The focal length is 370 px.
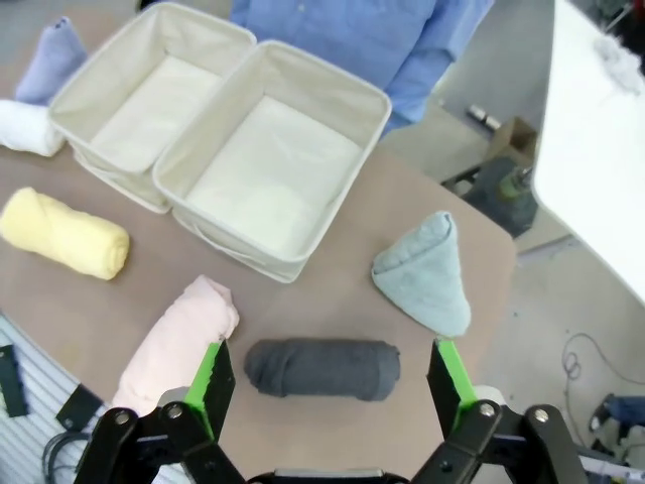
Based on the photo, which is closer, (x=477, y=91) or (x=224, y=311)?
(x=224, y=311)

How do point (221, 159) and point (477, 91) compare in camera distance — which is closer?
point (221, 159)

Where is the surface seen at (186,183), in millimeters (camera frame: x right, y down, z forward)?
(-204, -100, 517)

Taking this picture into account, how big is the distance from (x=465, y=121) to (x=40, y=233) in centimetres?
195.8

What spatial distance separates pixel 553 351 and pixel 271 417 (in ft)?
5.653

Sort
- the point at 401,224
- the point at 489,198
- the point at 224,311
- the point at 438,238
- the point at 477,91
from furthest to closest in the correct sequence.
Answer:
the point at 477,91
the point at 489,198
the point at 401,224
the point at 224,311
the point at 438,238

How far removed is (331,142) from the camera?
0.604 metres

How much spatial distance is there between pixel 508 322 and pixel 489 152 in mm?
881

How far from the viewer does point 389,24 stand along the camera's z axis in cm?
51.2

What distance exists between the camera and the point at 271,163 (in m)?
0.579

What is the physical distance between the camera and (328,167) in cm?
59.4

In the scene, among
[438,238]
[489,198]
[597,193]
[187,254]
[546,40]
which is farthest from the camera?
[546,40]

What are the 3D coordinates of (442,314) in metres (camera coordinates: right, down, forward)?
(0.178, 0.096, 0.520)

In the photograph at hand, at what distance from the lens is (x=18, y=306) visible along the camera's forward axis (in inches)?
17.50

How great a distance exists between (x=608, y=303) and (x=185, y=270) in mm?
2371

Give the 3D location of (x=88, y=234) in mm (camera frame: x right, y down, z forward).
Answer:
(-321, -21, 428)

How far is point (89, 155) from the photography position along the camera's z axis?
427mm

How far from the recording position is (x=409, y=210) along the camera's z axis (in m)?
0.610

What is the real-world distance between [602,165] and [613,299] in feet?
5.087

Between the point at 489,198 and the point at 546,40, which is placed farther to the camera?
the point at 546,40

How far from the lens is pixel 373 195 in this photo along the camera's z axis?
1.980 ft

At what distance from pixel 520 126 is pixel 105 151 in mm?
1808

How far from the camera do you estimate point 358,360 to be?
1.524 feet
